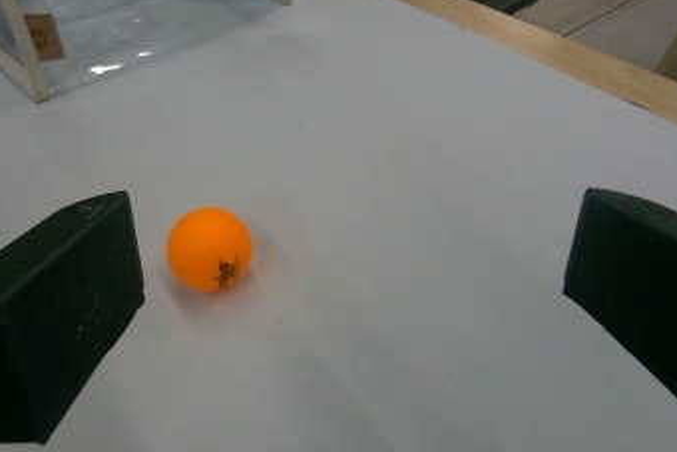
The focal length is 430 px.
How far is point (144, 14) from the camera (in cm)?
41.4
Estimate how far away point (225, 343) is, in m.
0.20
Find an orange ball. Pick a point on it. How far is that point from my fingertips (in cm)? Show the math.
Where the fingertips would meet: at (356, 238), depth: about 11.2 cm
Orange ball: at (210, 239), depth: about 19.4 cm
Ahead = object depth - fingertip depth = 19.4 - 11.2 = 8.2 cm
Right of the fingertips: about -5.9 cm
Down from the fingertips: about 0.6 cm
Distance = sqrt(ahead^2 + right^2 + down^2) = sqrt(8.2^2 + (-5.9)^2 + 0.6^2) = 10.1 cm
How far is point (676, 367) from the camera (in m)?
0.07
